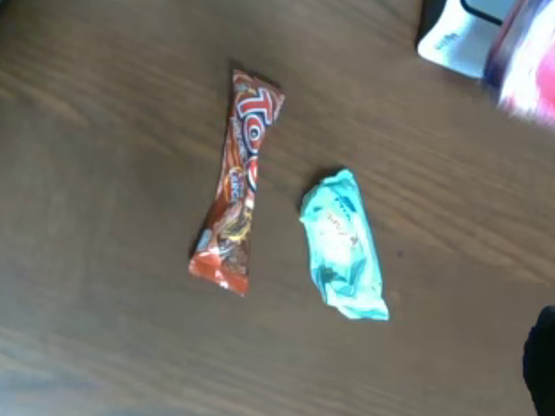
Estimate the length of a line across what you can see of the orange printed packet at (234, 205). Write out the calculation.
Actual size ≈ 16.7 cm
Edges: (217, 281), (263, 82)
Size in the image = √((263 − 217)² + (281 − 82)²) = 204 px
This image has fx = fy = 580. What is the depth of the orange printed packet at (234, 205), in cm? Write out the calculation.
Depth = focal length × actual size / size in the image = 580 × 16.7 / 204 = 47.5 cm
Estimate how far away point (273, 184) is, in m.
0.501
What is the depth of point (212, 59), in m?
0.522
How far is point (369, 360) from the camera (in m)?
0.475
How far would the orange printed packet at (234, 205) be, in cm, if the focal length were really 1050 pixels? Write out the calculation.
Depth = focal length × actual size / size in the image = 1050 × 16.7 / 204 = 86.0 cm
